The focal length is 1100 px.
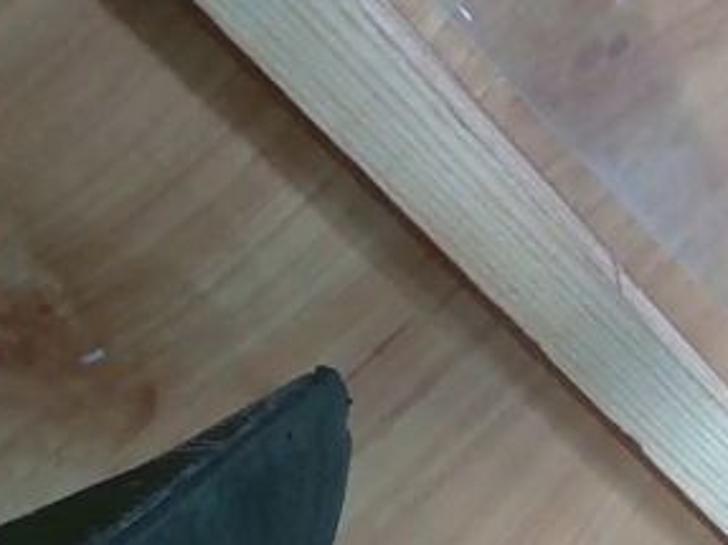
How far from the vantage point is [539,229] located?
0.512ft

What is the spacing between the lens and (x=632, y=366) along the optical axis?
16.5 cm

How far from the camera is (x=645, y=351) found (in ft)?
0.542

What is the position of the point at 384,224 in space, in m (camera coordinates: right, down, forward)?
(0.004, -0.007, 0.168)

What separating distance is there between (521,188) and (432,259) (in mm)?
23

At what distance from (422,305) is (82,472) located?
0.052 metres

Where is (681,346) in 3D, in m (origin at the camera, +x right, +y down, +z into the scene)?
(0.052, 0.012, 0.177)

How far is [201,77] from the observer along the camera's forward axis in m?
0.155

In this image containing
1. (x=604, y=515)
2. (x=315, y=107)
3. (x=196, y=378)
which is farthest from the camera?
(x=604, y=515)

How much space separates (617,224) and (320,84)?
0.061 meters

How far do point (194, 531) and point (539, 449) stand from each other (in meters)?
0.092

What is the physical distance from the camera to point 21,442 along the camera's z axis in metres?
0.160

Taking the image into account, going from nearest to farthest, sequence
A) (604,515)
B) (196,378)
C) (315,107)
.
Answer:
(315,107) → (196,378) → (604,515)

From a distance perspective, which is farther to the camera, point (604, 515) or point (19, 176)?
point (604, 515)

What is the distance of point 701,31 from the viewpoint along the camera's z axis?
17.5cm

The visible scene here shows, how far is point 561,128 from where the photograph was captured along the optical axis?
172 millimetres

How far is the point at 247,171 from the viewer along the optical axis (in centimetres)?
16.0

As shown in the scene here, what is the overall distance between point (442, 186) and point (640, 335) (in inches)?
1.58

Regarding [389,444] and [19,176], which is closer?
[19,176]

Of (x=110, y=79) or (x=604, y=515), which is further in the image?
(x=604, y=515)

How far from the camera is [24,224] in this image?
153mm

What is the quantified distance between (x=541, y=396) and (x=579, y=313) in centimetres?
2.7

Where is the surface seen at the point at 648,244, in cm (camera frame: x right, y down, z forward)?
(4.8, -0.5, 18.2)
